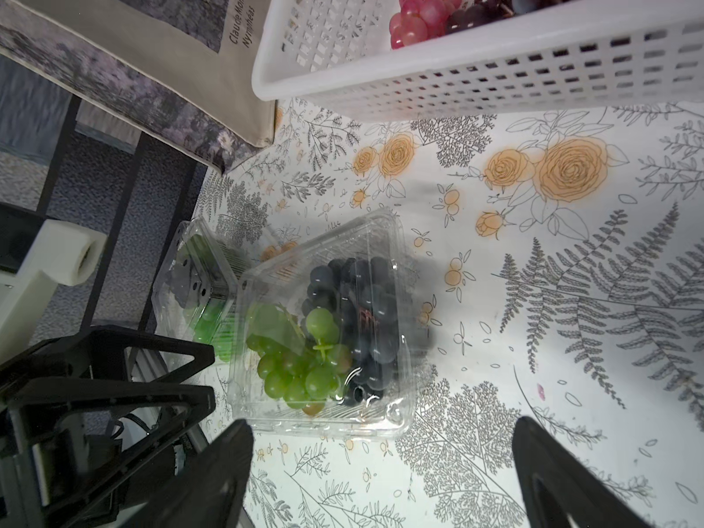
Please compare the spot at pixel 643,337 and the spot at pixel 205,426 and say which is nearer to the camera.
Options: the spot at pixel 205,426 | the spot at pixel 643,337
the spot at pixel 643,337
the spot at pixel 369,172 further from lens than the spot at pixel 510,258
Options: No | Yes
Yes
What's the z-distance of the spot at pixel 334,301 from the camera?
Options: 7.8 cm | 13.2 cm | 22.1 cm
22.1 cm
Work out how far the spot at pixel 251,417 is from the camera's viewpoint.
Options: 65.7 cm | 16.5 cm | 131.2 cm | 32.9 cm
32.9 cm
Can you tell if the spot at pixel 154,104 is more than 28 cm away from the camera?
Options: No | Yes
Yes
Distance of the spot at pixel 510,258 relative to the spot at pixel 643,337?
Options: 39.7 cm | 13.3 cm | 7.7 cm | 23.0 cm
7.7 cm
